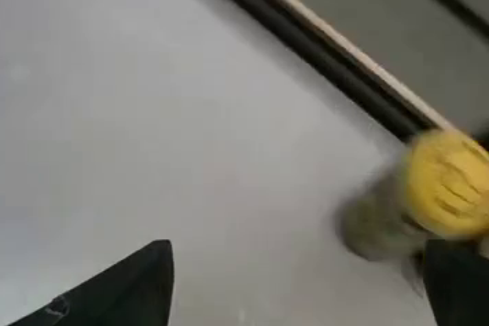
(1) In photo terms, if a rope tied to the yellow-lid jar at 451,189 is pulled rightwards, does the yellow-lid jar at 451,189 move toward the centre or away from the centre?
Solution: away from the centre
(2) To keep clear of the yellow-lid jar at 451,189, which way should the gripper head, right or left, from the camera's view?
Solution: left
